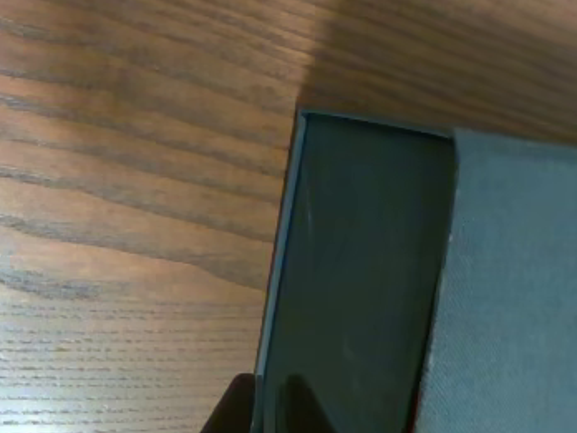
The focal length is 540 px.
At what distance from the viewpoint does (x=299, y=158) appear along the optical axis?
0.202 meters

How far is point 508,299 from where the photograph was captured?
0.474 ft

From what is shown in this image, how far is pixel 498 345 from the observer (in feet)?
0.480

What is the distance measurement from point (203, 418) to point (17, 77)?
142 mm

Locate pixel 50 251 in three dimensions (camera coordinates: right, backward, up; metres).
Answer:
(-0.077, -0.172, -0.011)

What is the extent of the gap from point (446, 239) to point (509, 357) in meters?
0.044

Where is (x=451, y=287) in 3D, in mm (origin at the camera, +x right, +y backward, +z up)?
(40, -134, -17)

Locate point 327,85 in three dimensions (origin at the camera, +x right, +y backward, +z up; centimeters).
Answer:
(1.4, -20.1, 4.9)

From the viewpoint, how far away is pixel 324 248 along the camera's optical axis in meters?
0.180

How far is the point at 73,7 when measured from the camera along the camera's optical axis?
157 millimetres

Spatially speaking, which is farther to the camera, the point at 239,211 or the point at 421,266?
the point at 239,211

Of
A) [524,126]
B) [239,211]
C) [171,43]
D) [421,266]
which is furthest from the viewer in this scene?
[524,126]

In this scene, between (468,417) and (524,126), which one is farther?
(524,126)

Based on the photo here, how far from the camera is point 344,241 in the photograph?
16.8 centimetres

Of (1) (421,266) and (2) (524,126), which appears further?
(2) (524,126)

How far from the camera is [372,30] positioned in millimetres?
204

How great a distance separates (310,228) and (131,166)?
2.55 inches

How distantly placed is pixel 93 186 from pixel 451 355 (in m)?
0.119

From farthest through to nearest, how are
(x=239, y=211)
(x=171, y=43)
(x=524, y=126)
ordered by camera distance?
(x=524, y=126) → (x=239, y=211) → (x=171, y=43)

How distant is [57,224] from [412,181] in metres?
0.111

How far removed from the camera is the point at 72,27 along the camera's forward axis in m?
0.158

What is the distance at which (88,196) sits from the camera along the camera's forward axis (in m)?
0.173

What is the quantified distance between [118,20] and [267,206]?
3.23 inches
